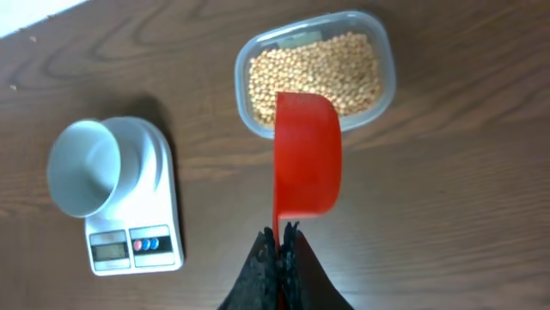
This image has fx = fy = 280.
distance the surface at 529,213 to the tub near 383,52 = 22 cm
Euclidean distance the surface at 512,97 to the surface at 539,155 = 6 cm
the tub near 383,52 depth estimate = 27 cm
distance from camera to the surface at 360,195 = 32 cm
